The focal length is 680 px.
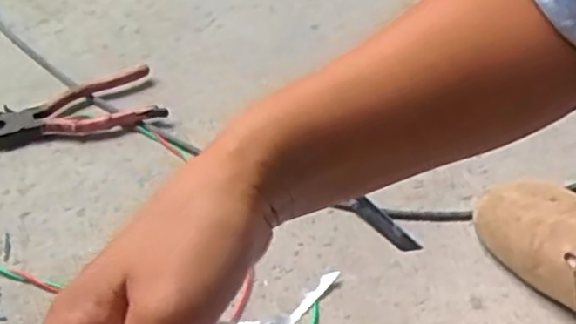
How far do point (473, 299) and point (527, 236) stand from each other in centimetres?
6.8

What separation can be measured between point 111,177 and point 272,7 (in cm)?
32.9

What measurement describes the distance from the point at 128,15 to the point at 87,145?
0.218 meters

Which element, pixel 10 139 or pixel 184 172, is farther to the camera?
pixel 10 139

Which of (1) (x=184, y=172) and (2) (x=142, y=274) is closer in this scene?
(2) (x=142, y=274)

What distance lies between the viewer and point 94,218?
2.007 feet

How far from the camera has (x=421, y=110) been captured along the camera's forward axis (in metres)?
0.298

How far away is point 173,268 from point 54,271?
14.51 inches

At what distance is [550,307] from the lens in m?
0.563

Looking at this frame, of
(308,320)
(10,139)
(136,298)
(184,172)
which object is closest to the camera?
(136,298)

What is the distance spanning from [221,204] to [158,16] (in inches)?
23.82

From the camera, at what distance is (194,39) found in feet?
2.610

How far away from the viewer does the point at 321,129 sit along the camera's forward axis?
0.921 ft

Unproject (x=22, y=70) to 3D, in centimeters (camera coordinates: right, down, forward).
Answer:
(-29.7, -10.2, 75.2)

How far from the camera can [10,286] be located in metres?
0.557

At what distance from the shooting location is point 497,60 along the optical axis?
306 millimetres

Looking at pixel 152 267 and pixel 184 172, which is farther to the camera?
pixel 184 172

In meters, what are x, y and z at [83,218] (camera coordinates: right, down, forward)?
(-0.185, 0.051, 0.610)

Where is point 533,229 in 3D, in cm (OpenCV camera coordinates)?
(20.0, 5.5, 56.5)

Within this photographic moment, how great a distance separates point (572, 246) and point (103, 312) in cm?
40.9

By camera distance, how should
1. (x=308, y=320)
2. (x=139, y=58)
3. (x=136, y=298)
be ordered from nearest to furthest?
(x=136, y=298), (x=308, y=320), (x=139, y=58)

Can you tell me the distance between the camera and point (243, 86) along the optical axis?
757 mm

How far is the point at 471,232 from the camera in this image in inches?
24.22
